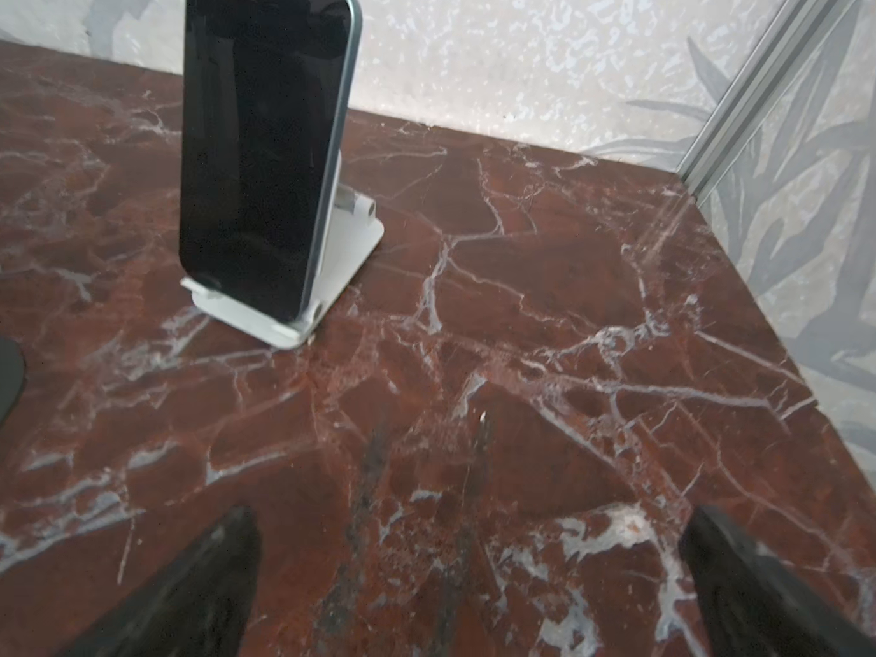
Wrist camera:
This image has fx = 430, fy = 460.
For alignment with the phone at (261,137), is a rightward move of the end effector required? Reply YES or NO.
NO.
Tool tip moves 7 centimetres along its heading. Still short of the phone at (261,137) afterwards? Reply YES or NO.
YES.
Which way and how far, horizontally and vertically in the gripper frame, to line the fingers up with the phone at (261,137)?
Left 8.5 centimetres / up 5.5 centimetres.
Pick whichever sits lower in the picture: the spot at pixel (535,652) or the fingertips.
The spot at pixel (535,652).
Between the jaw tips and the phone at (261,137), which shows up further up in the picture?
The phone at (261,137).
